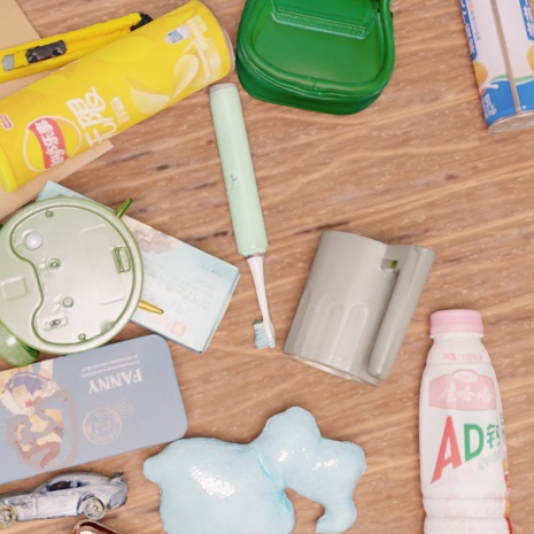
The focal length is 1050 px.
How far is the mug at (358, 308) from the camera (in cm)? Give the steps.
Opposite edges: (379, 241), (335, 374)
Actual span across the view ≈ 10.9 cm
Span in the image = √((379 − 335)² + (374 − 241)²) = 140 px
Distance from the camera = focal length × actual span ÷ span in the image = 1050 × 10.9 ÷ 140 = 81.8 cm
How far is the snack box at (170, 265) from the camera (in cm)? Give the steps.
Opposite edges: (36, 200), (233, 293)
Actual span across the view ≈ 17.5 cm
Span in the image = √((233 − 36)² + (293 − 200)²) = 218 px
Distance from the camera = focal length × actual span ÷ span in the image = 1050 × 17.5 ÷ 218 = 84.3 cm
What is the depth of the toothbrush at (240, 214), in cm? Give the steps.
Opposite edges: (221, 84), (272, 347)
Actual span across the view ≈ 22.2 cm
Span in the image = √((272 − 221)² + (347 − 84)²) = 268 px
Distance from the camera = focal length × actual span ÷ span in the image = 1050 × 22.2 ÷ 268 = 87.0 cm
